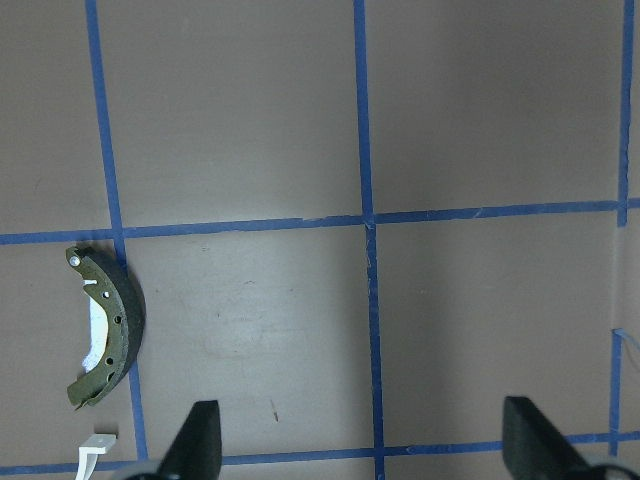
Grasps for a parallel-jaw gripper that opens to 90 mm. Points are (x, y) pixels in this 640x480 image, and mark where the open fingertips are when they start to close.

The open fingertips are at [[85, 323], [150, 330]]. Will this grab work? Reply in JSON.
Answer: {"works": true}

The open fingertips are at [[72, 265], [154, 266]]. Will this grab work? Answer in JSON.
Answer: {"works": false, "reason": "off_balance"}

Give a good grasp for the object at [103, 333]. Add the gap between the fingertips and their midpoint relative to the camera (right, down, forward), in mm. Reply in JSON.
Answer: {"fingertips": [[83, 324], [153, 328]], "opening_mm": 68, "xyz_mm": [-198, 82, 450]}

